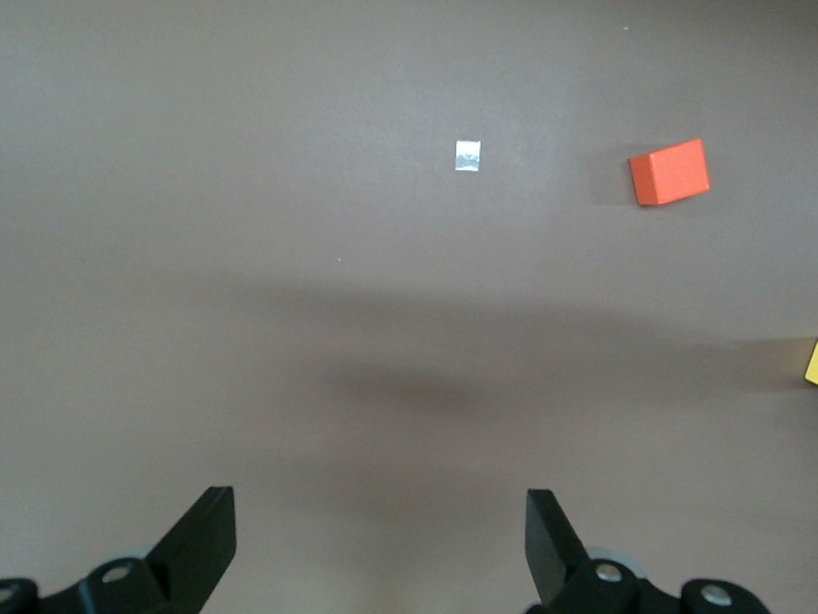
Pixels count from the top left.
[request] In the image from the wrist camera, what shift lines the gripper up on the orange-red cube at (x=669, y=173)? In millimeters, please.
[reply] 253 right, 167 up
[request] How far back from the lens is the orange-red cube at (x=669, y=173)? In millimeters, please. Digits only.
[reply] 468
